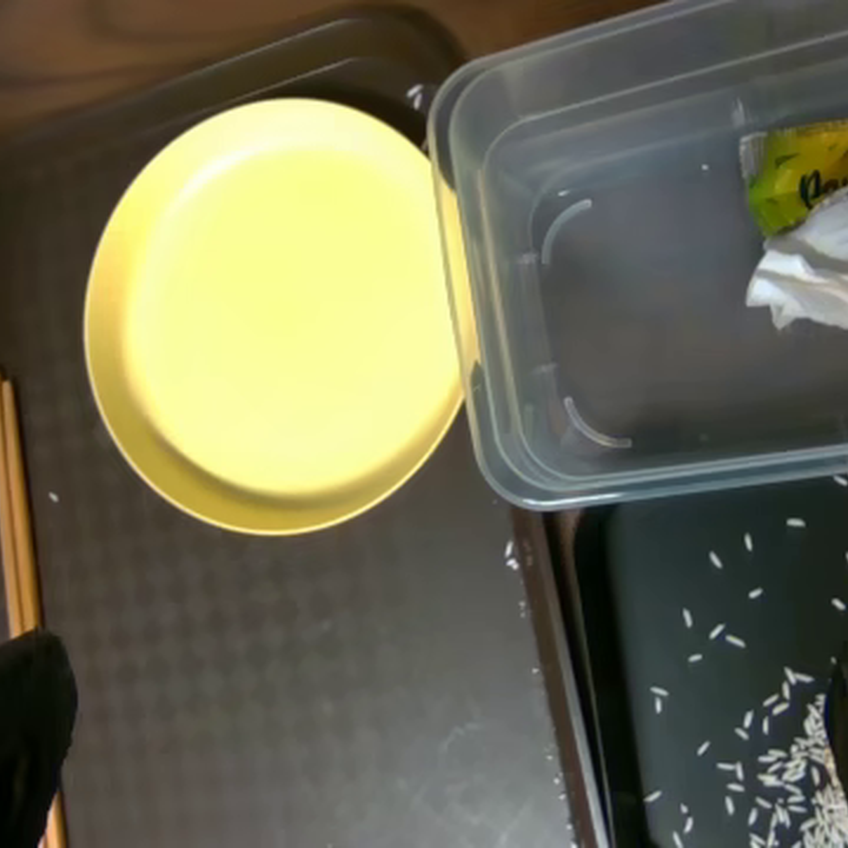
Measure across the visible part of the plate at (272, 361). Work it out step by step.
Real size ≈ 18.8 cm
Opposite edges: (236, 109), (296, 532)
Apparent size = sqrt((296 - 236)^2 + (532 - 109)^2) = 427 px
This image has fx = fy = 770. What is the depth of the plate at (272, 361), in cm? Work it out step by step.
Depth = focal length * real size / apparent size = 770 * 18.8 / 427 = 33.9 cm
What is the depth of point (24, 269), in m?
0.384
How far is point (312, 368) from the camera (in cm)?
34.0
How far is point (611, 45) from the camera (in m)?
0.255
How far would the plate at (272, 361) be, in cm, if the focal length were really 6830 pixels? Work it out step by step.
Depth = focal length * real size / apparent size = 6830 * 18.8 / 427 = 300.7 cm
